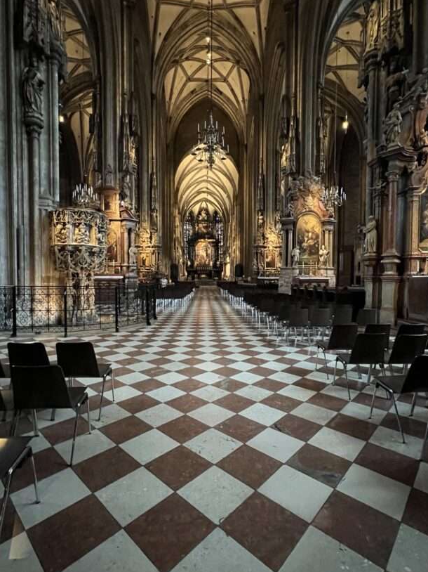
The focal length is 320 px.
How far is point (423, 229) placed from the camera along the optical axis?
839cm

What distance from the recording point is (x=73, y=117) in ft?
92.0

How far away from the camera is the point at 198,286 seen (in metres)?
42.0

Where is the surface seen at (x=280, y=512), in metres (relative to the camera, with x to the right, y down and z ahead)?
(0.39, 1.34, 1.88)

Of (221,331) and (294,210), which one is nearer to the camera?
(221,331)

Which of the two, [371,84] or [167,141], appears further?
[167,141]

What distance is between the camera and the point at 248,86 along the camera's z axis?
30652 millimetres

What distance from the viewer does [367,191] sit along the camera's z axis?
9.98 m

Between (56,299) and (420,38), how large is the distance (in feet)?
38.4

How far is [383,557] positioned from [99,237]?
364 inches

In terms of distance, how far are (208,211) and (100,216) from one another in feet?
199

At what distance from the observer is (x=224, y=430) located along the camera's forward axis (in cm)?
287

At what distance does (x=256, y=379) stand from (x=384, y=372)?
168cm

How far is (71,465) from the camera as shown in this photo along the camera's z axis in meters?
2.34

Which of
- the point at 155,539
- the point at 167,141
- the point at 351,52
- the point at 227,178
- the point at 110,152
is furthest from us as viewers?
the point at 227,178

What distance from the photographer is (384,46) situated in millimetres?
8903

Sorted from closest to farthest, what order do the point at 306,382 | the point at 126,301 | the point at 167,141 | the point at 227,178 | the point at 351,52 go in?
the point at 306,382 < the point at 126,301 < the point at 351,52 < the point at 167,141 < the point at 227,178

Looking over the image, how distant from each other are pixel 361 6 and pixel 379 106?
13.7 metres

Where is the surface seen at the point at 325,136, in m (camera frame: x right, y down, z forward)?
(8.50, -11.43, 24.59)

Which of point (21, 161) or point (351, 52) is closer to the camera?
point (21, 161)

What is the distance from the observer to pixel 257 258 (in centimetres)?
2522

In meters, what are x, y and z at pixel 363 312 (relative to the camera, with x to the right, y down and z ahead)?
(2.95, 0.52, 6.30)

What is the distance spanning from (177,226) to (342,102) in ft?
89.3
